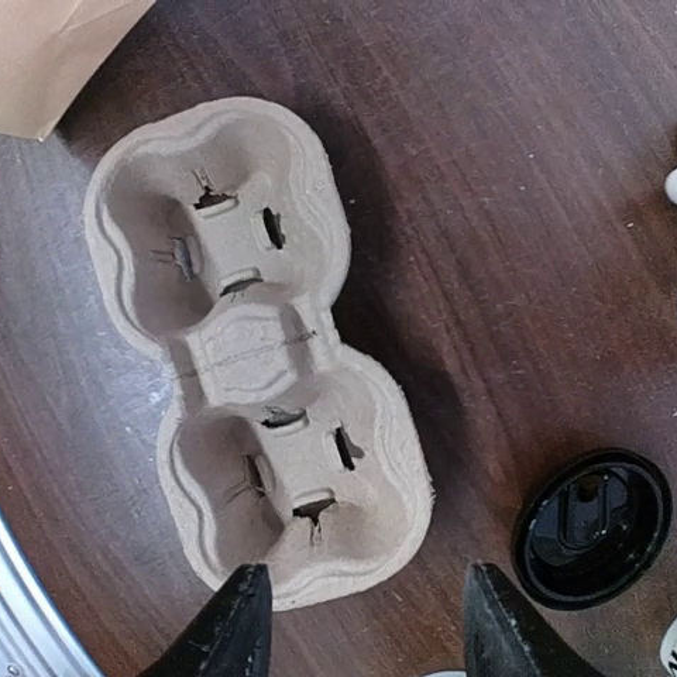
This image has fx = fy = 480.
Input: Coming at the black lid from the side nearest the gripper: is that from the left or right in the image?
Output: Left.
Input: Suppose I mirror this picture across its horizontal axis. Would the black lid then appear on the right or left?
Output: Right.
